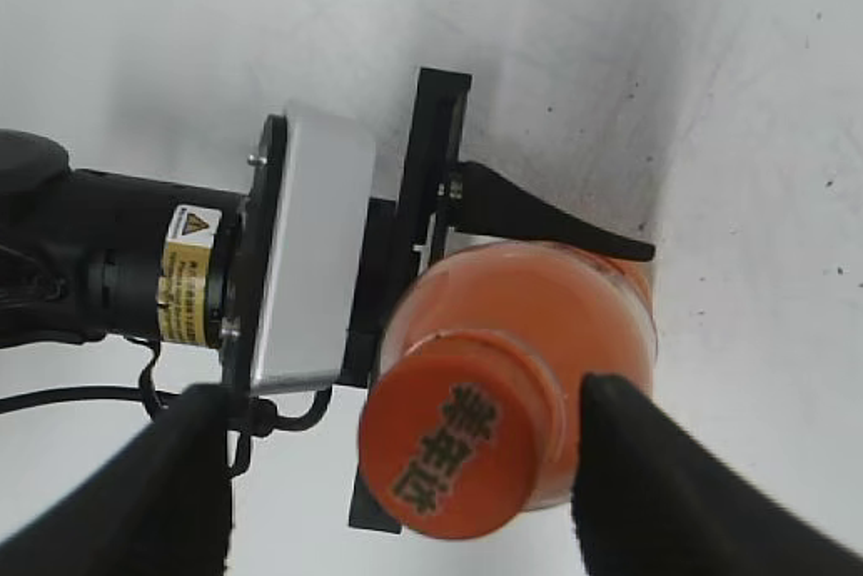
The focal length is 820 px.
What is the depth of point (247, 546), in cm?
39.8
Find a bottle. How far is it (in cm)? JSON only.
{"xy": [493, 343], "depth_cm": 13.8}
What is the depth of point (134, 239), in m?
0.27
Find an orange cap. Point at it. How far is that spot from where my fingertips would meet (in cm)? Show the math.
Where the fingertips would meet: pixel (404, 444), depth ~ 12.1 cm
Orange cap: pixel (454, 423), depth ~ 13.0 cm
Forward = object depth - fingertip depth = 13.0 - 12.1 = 0.9 cm
Right of the fingertips ~ 0.8 cm
Down from the fingertips ~ -0.1 cm
Distance = sqrt(forward**2 + right**2 + down**2) = sqrt(0.9**2 + 0.8**2 + (-0.1)**2) = 1.2 cm
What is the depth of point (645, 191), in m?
0.34
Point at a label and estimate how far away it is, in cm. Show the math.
Location: (192, 231)
Opposite edges: (179, 341), (195, 205)
Size in pixels = sqrt((195 - 179)**2 + (341 - 205)**2) = 137 px
Physical size ~ 4.7 cm
Distance = focal length * physical size / size in pixels = 820 * 4.7 / 137 = 28.1 cm
